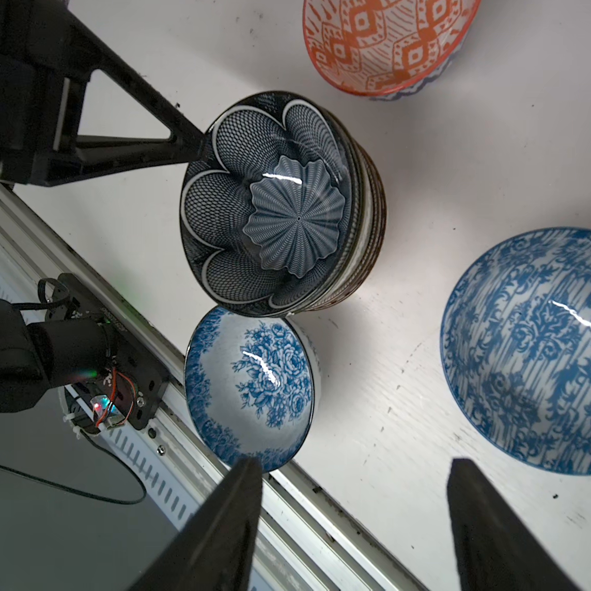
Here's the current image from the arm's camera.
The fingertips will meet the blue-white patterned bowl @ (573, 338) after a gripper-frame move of 13.9 cm right, 3.8 cm down and 11.5 cm forward.
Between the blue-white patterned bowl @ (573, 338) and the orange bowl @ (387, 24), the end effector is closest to the blue-white patterned bowl.
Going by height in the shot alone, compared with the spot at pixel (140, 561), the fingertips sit higher.
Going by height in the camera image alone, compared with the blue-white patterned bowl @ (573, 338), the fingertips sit lower.
